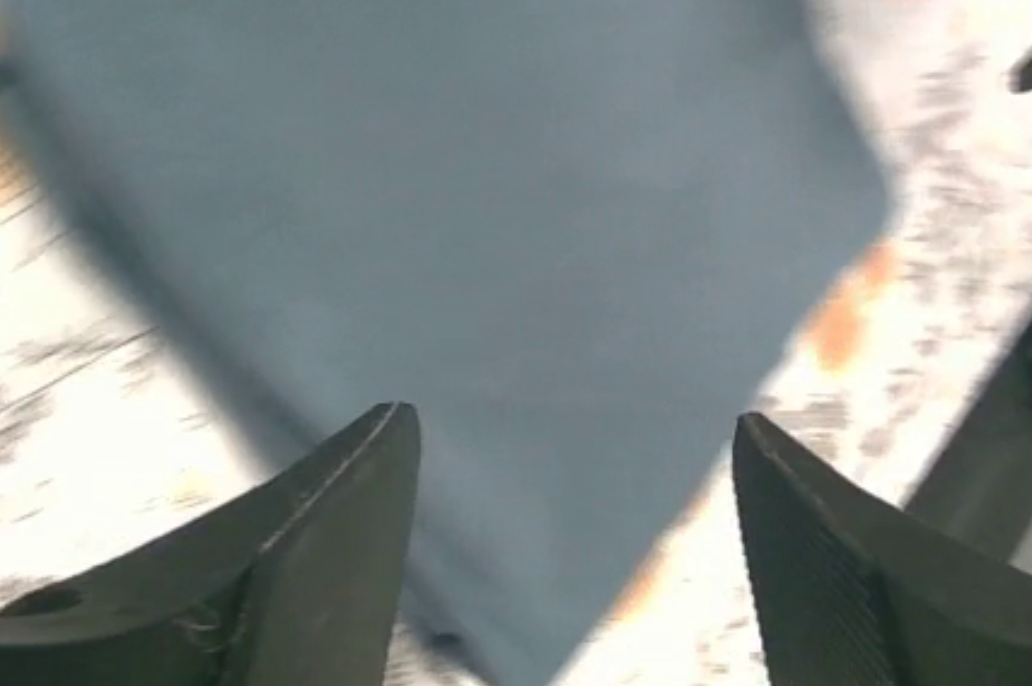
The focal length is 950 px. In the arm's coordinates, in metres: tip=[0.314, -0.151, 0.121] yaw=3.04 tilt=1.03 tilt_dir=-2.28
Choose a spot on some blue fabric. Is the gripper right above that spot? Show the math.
Blue fabric: at (457, 121)
Spot straight below the gripper: (306, 365)
Error right in the picture ≈ 0.040 m
Error up in the picture ≈ 0.055 m
Picture right, in the arm's axes = (cos(yaw), sin(yaw)) = (cos(3.04), sin(3.04)) = (-0.995, 0.101)
Picture up, in the arm's axes = (-sin(yaw), cos(yaw)) = (-0.101, -0.995)
Move = error right · picture right + error up · picture up = 0.040 · (-0.995, 0.101) + 0.055 · (-0.101, -0.995) = (-0.045, -0.051) m
New position = tip + move = (0.314, -0.151) + (-0.045, -0.051) = (0.269, -0.202) m
Length of the move = √((-0.045)² + (-0.051)²) = 0.068 m
Lined up (within 0.02 m)? 0.068 ≥ 0.02, so no
